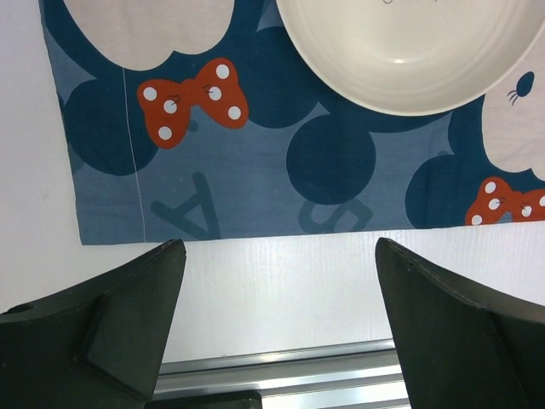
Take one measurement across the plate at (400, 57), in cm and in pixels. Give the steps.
Actual span ≈ 15.7 cm
Edge pixels: (303, 57), (521, 57)
Apparent span = 521 - 303 = 218 px
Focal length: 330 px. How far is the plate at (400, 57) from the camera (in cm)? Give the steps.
Distance from the camera = focal length * actual span / apparent span = 330 * 15.7 / 218 = 23.8 cm
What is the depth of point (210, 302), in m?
0.288
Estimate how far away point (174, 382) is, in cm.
30.5
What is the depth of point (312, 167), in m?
0.266
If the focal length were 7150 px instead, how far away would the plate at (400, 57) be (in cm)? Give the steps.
Distance from the camera = focal length * actual span / apparent span = 7150 * 15.7 / 218 = 514.9 cm
